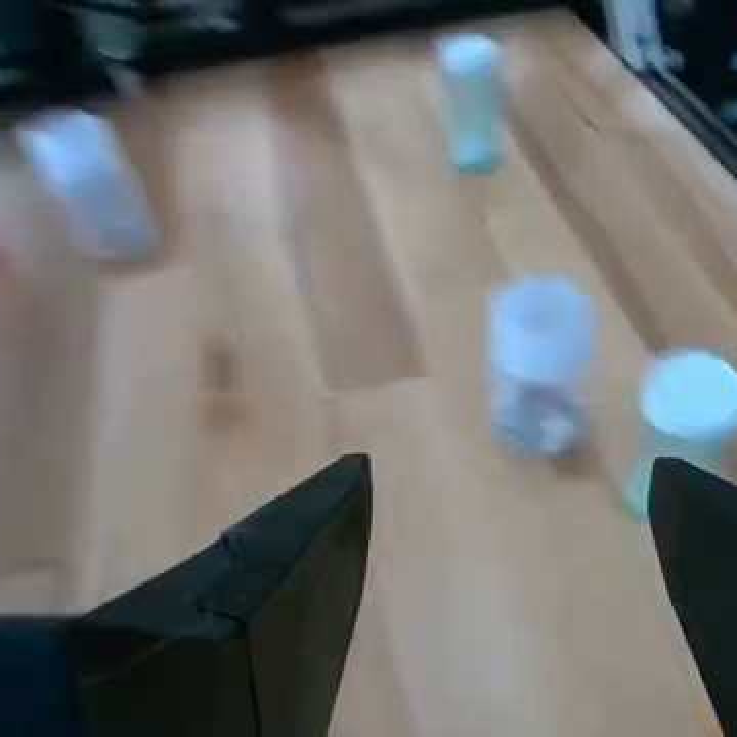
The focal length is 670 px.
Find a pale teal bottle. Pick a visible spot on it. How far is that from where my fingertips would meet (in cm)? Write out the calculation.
Where the fingertips would meet: at (524, 490), depth ≈ 11.0 cm
Pale teal bottle: at (465, 52), depth ≈ 31.0 cm
Forward = object depth - fingertip depth = 31.0 - 11.0 = 20.0 cm
Right of the fingertips ≈ -0.9 cm
Down from the fingertips ≈ -17.0 cm
Total distance = sqrt(forward^2 + right^2 + down^2) = sqrt(20.0^2 + (-0.9)^2 + (-17.0)^2) = 26.3 cm
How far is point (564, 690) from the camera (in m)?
0.189
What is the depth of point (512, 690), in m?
0.190
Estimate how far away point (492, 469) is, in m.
0.236
